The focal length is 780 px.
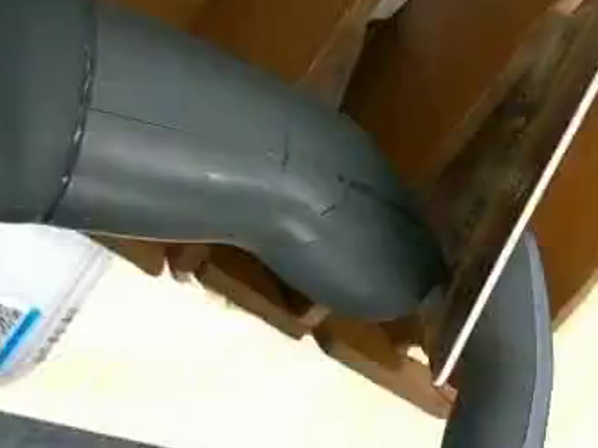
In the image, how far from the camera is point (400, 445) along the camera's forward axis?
358 millimetres

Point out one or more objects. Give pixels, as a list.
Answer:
- thin brown card (534, 161)

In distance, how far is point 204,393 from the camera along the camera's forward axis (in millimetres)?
296

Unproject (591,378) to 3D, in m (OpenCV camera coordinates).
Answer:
(0.154, 0.081, 0.388)

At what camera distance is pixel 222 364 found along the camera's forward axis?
11.45 inches

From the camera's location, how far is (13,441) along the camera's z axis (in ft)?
4.029

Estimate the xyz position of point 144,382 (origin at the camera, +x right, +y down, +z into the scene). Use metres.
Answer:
(-0.052, 0.056, 0.283)

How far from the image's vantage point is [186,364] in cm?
28.5

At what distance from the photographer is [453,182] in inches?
5.44

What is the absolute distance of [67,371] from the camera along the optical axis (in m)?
0.267

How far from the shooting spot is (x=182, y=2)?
194 millimetres
